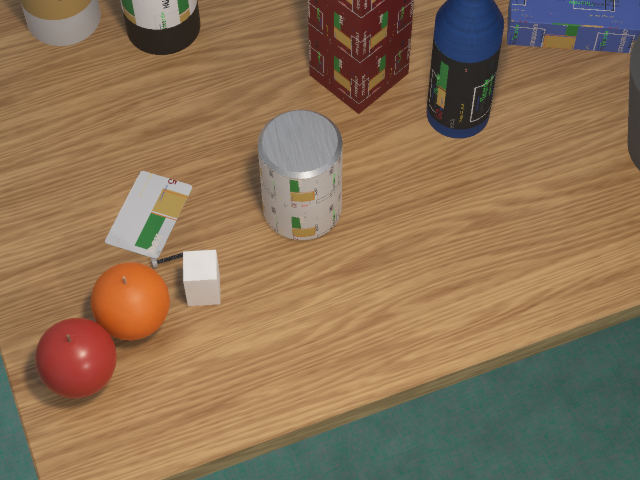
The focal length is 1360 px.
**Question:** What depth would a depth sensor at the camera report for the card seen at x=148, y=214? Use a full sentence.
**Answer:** In this image, the depth of the card seen at x=148, y=214 is roughly 1.27 meters.

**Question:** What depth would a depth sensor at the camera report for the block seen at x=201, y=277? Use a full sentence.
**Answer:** In this image, the depth of the block seen at x=201, y=277 is roughly 1.18 meters.

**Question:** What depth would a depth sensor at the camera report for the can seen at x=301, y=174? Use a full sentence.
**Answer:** In this image, the depth of the can seen at x=301, y=174 is roughly 1.16 meters.

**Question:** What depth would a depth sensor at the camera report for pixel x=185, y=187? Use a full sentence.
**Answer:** In this image, the depth of pixel x=185, y=187 is roughly 1.29 meters.

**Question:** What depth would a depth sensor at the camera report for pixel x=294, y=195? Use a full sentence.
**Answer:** In this image, the depth of pixel x=294, y=195 is roughly 1.19 meters.

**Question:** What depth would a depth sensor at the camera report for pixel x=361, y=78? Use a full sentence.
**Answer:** In this image, the depth of pixel x=361, y=78 is roughly 1.29 meters.

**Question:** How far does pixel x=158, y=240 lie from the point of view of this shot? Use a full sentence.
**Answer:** The distance between the lens and pixel x=158, y=240 is 1.26 meters.

